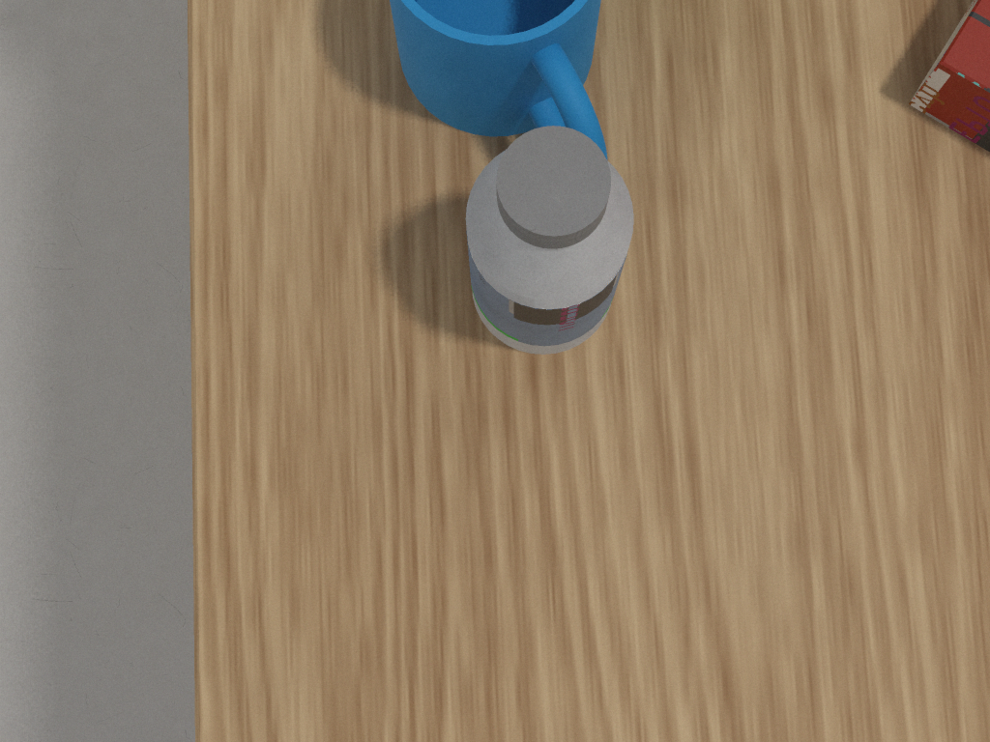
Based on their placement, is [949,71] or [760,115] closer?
[949,71]

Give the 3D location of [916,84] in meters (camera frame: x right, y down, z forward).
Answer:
(0.145, -0.099, 0.529)

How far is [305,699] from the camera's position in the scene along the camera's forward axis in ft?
1.618

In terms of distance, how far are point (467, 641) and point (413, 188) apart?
0.501ft

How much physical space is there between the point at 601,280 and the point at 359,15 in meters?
0.161

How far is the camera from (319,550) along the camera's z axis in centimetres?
50.2

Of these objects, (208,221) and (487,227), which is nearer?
(487,227)

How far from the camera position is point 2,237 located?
1306mm

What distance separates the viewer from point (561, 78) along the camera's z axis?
45.4 centimetres

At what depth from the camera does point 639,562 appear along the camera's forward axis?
1.641 feet

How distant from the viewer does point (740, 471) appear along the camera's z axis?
50.5 centimetres

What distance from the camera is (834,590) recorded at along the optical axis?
1.635 feet

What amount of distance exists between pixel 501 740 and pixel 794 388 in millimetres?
150

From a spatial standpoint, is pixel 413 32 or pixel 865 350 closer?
pixel 413 32

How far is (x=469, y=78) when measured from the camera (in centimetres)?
47.5

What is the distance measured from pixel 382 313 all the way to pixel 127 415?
2.659 ft

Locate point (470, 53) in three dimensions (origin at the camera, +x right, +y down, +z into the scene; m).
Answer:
(-0.007, -0.094, 0.455)

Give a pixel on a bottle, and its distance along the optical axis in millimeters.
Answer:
(547,240), 403 millimeters
